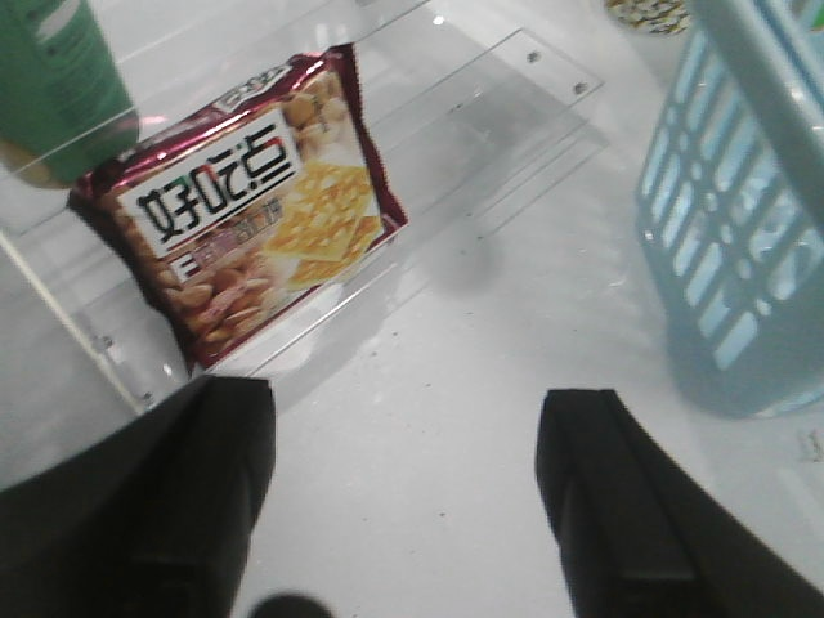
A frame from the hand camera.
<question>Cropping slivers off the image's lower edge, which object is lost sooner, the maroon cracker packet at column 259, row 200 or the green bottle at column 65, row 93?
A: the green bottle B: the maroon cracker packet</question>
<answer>B</answer>
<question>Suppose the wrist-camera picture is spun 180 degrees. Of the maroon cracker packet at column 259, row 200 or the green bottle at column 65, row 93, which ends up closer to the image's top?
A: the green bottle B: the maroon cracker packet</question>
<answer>B</answer>
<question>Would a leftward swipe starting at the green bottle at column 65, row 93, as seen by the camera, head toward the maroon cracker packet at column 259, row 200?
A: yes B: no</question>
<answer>B</answer>
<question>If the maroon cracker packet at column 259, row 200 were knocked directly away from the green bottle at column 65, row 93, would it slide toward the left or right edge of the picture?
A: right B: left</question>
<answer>A</answer>
